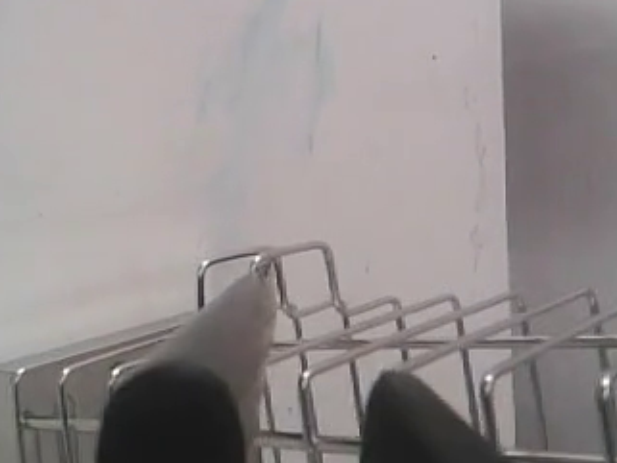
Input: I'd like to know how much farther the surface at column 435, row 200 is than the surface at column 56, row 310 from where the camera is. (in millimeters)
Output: 193 mm
